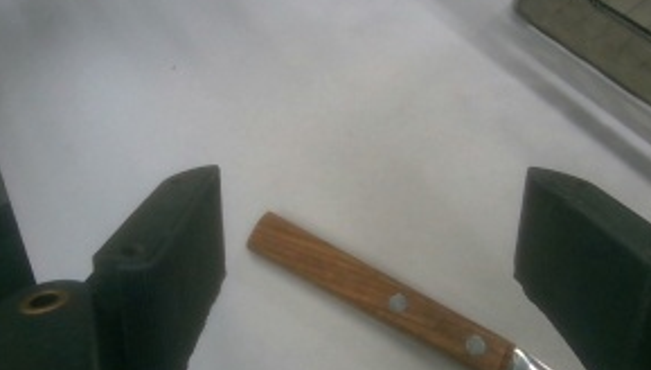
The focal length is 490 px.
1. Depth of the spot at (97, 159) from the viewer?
Roughly 22.9 cm.
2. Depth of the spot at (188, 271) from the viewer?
Roughly 7.8 cm.
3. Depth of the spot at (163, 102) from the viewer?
Roughly 23.5 cm.
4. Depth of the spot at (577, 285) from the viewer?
Roughly 8.3 cm.
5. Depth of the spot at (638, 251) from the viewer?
Roughly 7.0 cm.
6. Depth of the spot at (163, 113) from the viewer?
Roughly 23.2 cm.
